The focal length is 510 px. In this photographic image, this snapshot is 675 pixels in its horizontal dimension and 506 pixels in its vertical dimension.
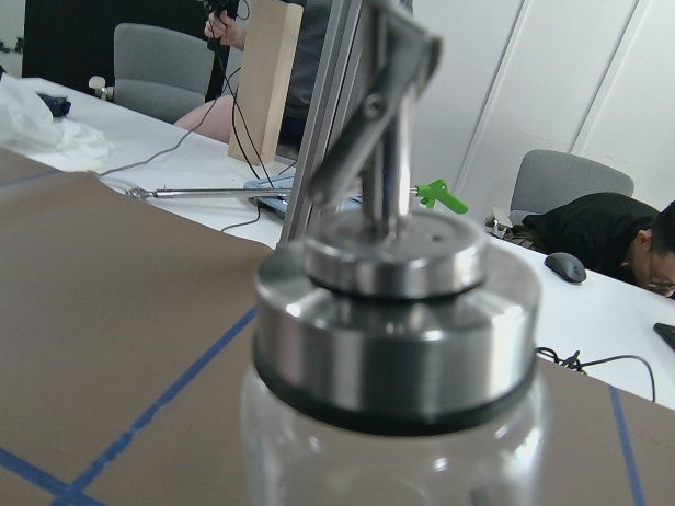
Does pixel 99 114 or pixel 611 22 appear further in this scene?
pixel 611 22

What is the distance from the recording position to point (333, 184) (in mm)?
190

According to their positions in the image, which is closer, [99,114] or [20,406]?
[20,406]

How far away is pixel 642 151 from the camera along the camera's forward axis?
2196 mm

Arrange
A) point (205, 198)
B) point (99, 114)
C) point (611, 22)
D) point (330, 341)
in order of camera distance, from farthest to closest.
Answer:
point (611, 22), point (99, 114), point (205, 198), point (330, 341)

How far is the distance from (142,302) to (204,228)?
19.6 cm

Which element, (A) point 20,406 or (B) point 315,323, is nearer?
(B) point 315,323

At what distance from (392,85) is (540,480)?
38.9 centimetres

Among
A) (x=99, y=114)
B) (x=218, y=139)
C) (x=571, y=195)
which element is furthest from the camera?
(x=571, y=195)

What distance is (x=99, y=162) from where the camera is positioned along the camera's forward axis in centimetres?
107.8

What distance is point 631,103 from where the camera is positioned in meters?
2.143

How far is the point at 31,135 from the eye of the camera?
1.038 m

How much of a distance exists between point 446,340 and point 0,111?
45.79 inches

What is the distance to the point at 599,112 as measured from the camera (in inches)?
86.10

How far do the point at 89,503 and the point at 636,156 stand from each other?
2457 mm

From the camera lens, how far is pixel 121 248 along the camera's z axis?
0.598 metres

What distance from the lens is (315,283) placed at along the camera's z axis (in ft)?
0.648

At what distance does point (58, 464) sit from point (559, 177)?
194.0cm

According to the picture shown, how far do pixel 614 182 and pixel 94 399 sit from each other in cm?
197.4

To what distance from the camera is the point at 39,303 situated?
1.553 ft

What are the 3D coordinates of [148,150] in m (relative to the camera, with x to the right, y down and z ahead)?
(-0.459, -0.249, 1.229)

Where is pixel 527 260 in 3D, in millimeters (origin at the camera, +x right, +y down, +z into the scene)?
(442, 17, 1180)

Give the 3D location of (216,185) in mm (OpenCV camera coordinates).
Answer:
(-270, -150, 1130)
